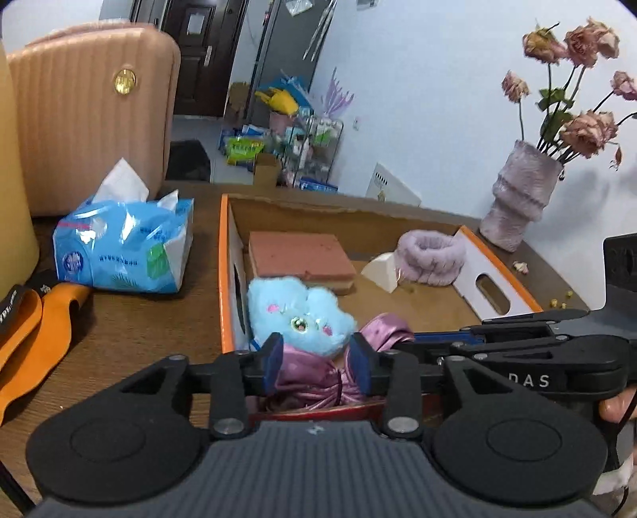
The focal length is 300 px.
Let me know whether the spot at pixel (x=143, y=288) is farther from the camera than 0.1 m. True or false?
True
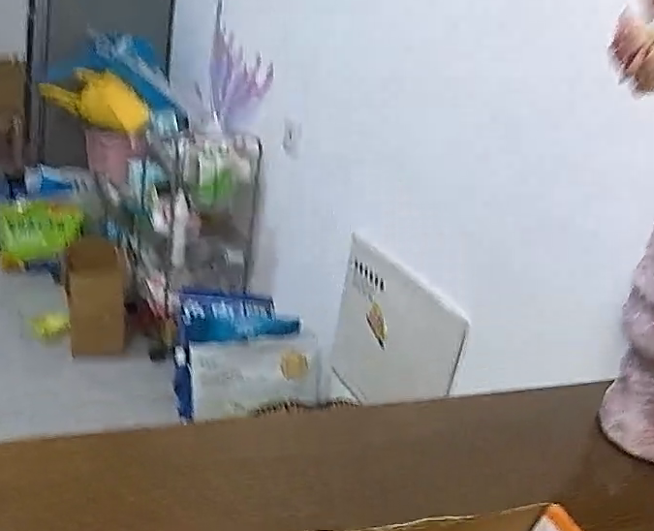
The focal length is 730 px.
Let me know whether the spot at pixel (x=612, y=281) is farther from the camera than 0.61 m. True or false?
True
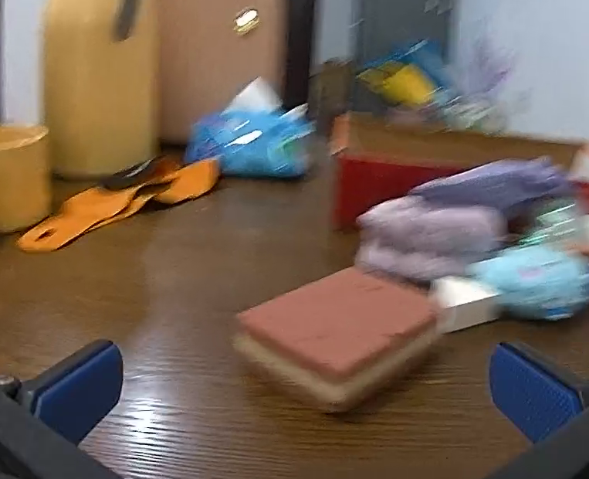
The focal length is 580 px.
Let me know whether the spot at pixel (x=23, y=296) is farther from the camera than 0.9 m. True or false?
False
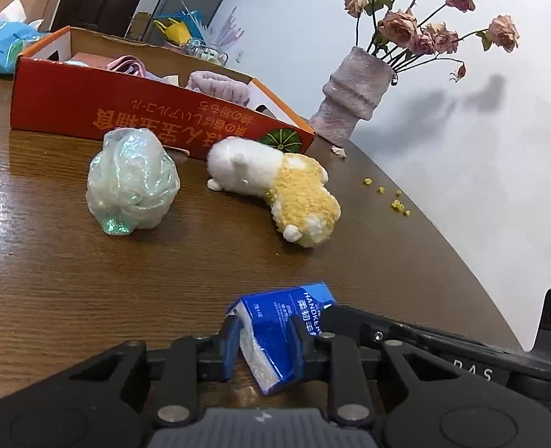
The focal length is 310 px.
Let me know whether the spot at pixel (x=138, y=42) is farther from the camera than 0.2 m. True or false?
True
